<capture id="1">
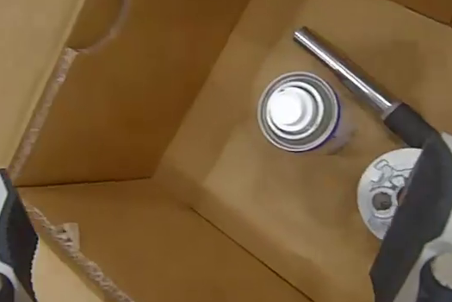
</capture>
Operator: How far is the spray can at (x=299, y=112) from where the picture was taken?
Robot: About 8.5 in.
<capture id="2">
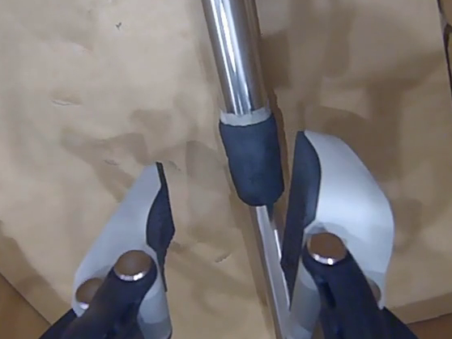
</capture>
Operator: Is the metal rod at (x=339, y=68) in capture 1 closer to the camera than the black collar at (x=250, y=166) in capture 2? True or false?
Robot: False.
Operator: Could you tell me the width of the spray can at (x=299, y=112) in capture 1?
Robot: About 1.8 in.
